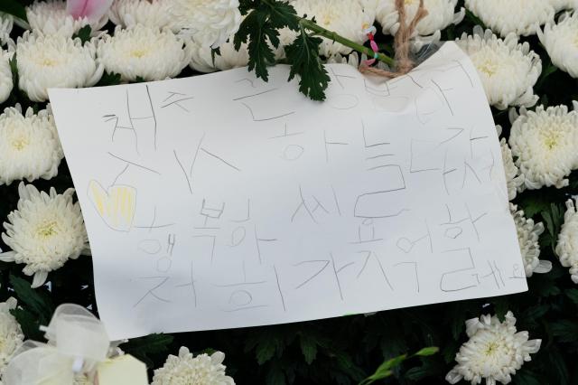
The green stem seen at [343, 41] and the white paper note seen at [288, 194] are 127 millimeters apart.
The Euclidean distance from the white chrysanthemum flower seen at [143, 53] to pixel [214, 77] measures 56 millimeters.
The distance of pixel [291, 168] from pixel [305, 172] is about 10 millimeters.
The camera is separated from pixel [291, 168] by 853 millimeters.
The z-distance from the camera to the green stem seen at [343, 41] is 901 millimeters.
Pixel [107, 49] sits 913 millimeters from the camera.
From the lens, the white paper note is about 849 millimeters away.
